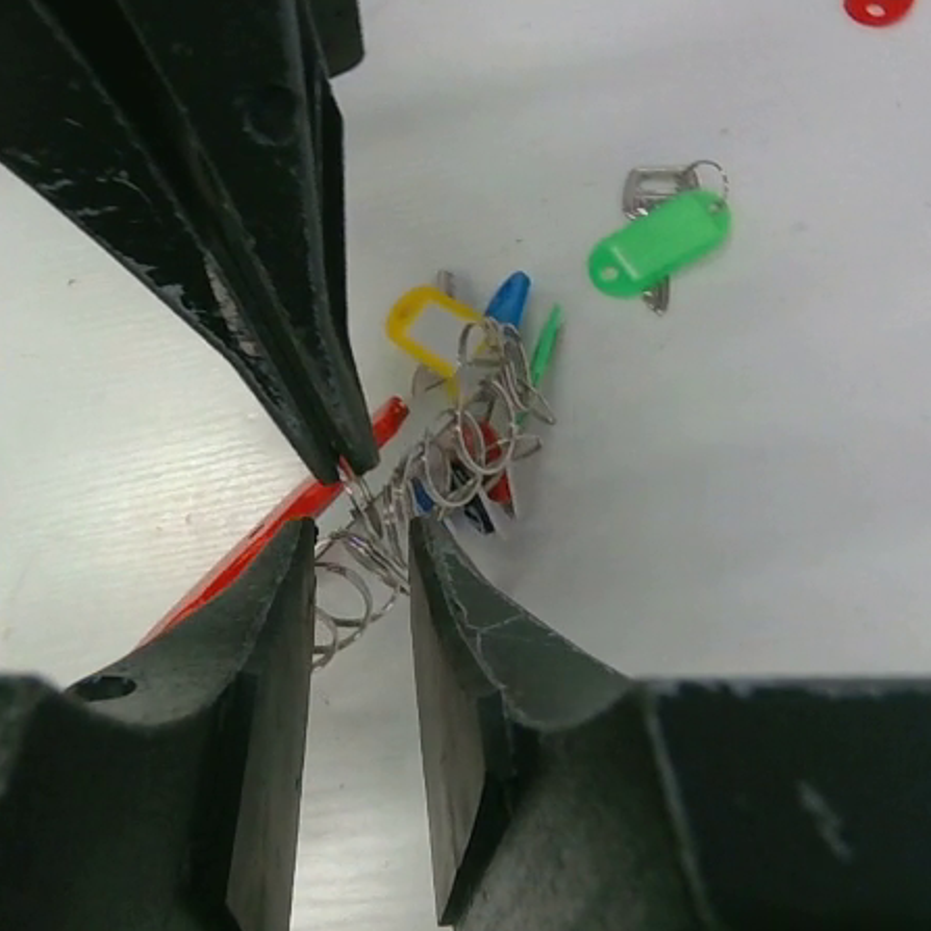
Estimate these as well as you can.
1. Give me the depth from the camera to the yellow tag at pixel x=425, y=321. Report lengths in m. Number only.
0.269
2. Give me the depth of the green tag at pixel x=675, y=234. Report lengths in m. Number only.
0.259
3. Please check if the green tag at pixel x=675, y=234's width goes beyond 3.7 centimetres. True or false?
False.
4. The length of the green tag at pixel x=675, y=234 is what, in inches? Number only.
1.9
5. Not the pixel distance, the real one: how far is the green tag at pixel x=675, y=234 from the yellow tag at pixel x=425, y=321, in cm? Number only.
8.4
